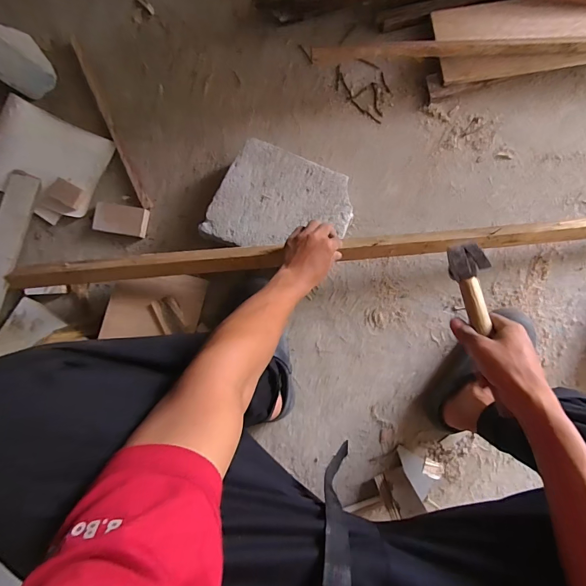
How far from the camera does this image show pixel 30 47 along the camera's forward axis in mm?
776

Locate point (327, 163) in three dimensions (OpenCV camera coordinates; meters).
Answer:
(0.077, -0.267, 0.753)

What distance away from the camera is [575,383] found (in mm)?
673

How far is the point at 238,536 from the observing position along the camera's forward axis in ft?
1.029

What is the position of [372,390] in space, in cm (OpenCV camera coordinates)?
(16.5, 19.8, 71.7)

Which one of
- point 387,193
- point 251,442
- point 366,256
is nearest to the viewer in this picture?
point 251,442

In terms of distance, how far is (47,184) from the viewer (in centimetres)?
76.2

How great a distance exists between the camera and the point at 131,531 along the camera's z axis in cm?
21.3

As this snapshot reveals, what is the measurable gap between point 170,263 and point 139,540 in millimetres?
485

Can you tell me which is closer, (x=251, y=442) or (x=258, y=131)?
(x=251, y=442)

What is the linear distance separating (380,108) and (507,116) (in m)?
0.270

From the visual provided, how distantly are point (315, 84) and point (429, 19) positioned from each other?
0.265m

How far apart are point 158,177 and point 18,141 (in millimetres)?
243

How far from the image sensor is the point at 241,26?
0.781 m

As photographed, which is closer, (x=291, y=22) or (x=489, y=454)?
(x=489, y=454)

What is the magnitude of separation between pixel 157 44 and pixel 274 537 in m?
0.904

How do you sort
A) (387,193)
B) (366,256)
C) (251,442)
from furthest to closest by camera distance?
(387,193) > (366,256) > (251,442)

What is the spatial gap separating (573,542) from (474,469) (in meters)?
0.445

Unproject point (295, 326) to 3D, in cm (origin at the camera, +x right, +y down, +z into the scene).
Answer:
(0.9, 6.9, 73.5)

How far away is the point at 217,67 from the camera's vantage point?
78.4 centimetres

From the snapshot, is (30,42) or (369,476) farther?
(30,42)

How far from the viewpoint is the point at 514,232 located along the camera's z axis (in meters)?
0.630

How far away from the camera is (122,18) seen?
80.2 centimetres
